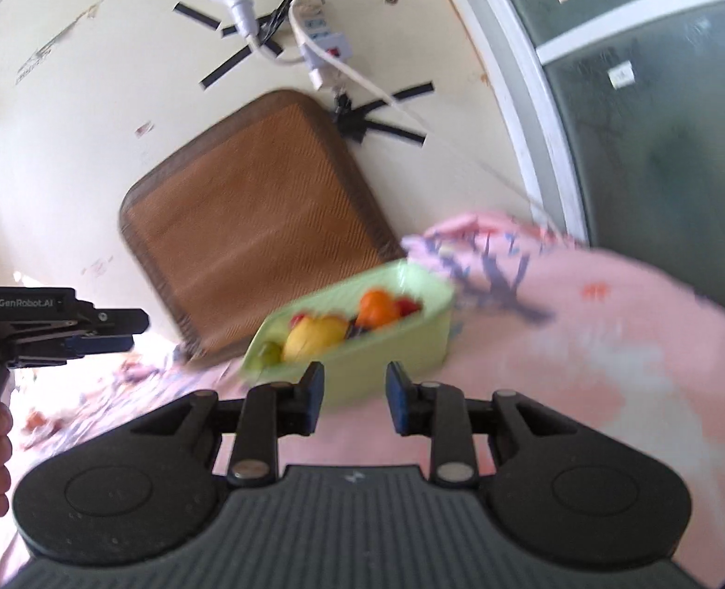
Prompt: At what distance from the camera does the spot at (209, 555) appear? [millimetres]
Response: 35

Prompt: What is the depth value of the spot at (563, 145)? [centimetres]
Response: 39.1

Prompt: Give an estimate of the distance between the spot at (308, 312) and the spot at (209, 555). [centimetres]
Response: 35.2

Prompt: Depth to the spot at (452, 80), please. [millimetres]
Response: 470

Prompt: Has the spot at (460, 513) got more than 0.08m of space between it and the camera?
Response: no

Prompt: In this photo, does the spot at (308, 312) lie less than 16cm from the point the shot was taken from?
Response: no

